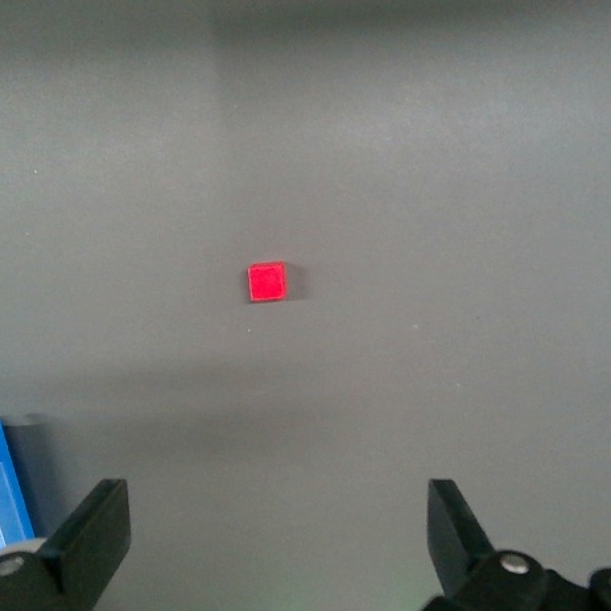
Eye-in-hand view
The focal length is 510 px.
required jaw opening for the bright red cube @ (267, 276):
0.040 m
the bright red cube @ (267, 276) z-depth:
0.557 m
